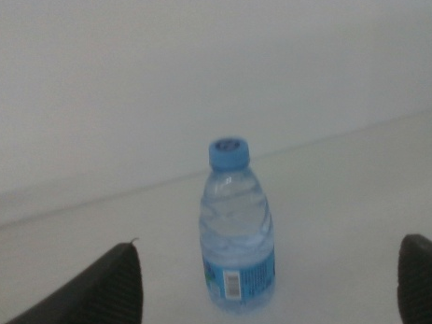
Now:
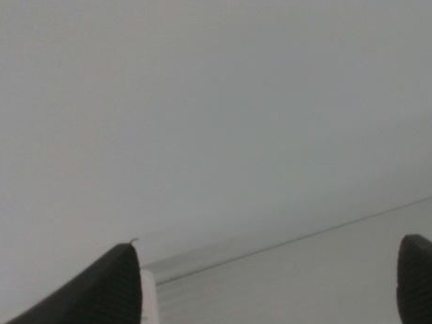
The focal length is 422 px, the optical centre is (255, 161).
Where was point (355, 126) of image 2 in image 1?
[224, 33]
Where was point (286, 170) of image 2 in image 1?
[142, 81]
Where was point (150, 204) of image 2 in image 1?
out of view
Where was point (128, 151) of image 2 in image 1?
out of view
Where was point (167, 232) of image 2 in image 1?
out of view
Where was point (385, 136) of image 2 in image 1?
[259, 53]
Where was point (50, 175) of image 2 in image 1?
out of view
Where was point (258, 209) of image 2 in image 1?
[108, 133]
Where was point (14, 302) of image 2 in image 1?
out of view
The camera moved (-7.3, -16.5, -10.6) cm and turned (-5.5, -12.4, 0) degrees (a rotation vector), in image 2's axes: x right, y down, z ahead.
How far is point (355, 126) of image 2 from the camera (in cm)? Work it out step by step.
In image 1: (224, 33)
Lens distortion: small
Without the rotation = (224, 33) rotated by (5.5, 12.4, 0) degrees = (316, -14)
Parallax in y = -14 - 126 = -140 px
Pixels from centre = -14 - 161 = -175 px
Depth = (focal length · move down - pixels from centre · move ahead) / parallax = (422 · (-16.5) - (-175) · (-10.6)) / (-140) = (-6963 - 1855) / (-140) = -8818 / (-140) = 63.0 cm
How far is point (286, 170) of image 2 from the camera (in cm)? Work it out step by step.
In image 1: (142, 81)
Lens distortion: small
Without the rotation = (142, 81) rotated by (5.5, 12.4, 0) degrees = (235, 41)
Parallax in y = 41 - 170 = -129 px
Pixels from centre = 41 - 161 = -120 px
Depth = (focal length · move down - pixels from centre · move ahead) / parallax = (422 · (-16.5) - (-120) · (-10.6)) / (-129) = (-6963 - 1272) / (-129) = -8235 / (-129) = 63.8 cm
